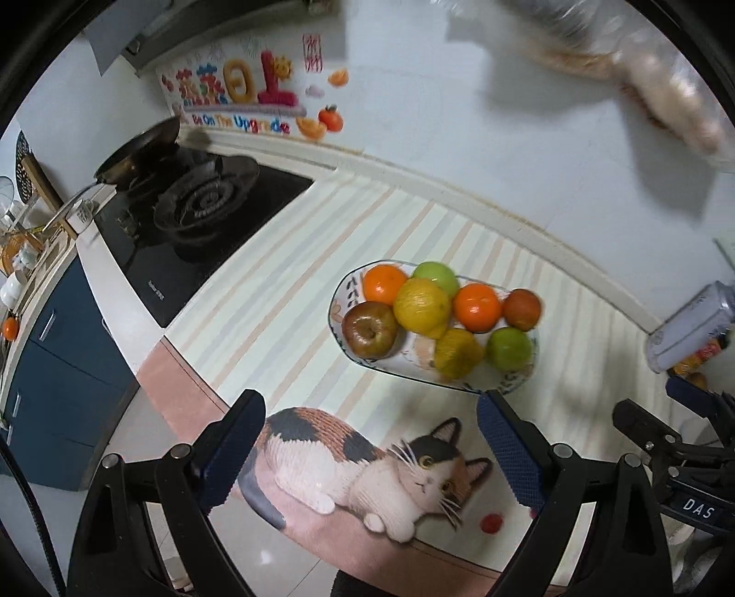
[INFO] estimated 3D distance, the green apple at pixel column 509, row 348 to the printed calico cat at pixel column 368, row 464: 8 inches.
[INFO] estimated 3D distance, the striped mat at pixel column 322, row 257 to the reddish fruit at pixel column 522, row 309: 12 inches.
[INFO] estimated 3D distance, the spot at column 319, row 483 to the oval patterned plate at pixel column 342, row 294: 9 inches.
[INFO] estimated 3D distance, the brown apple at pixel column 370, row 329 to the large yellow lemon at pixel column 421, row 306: 2 inches.
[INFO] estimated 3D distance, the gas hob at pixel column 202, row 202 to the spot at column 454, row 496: 26 inches.
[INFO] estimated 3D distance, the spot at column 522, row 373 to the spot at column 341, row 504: 10 inches.
